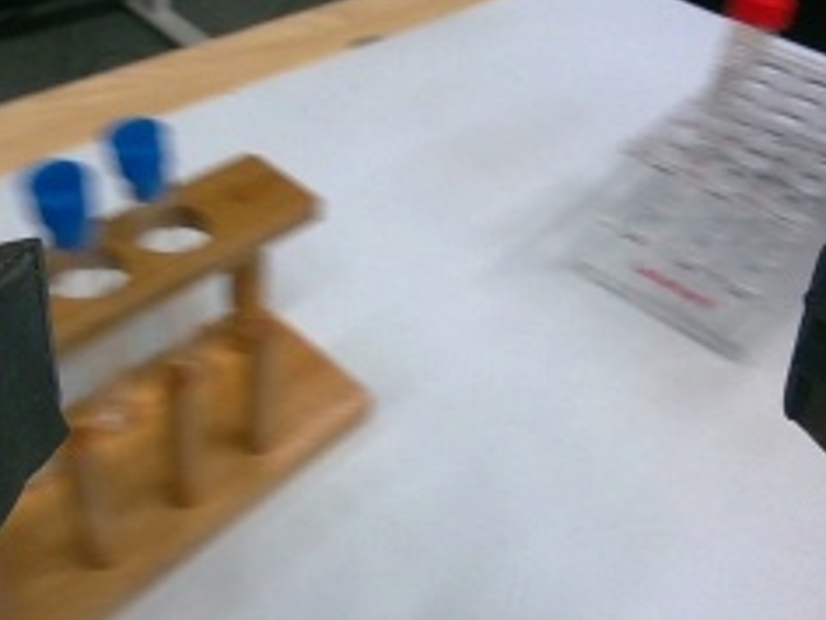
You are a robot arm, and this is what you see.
Q: Would turning the camera to the right make the red cap at (761, 5) drift toward the edge of the frame?
A: No
Q: Is it correct to say that the blue cap at (57, 180) sits nearer to the camera than the red cap at (761, 5)?
A: Yes
Q: Dragging the red cap at (761, 5) to the right in the image: away from the centre or toward the centre?
A: Away from the centre
Q: If you faced the camera, which of your ears, right or left, would be farther from the blue cap at (57, 180)?
A: Left
Q: Moving the blue cap at (57, 180) away from the photo's centre by pulling: which side is the puller on, left or right?
A: Left
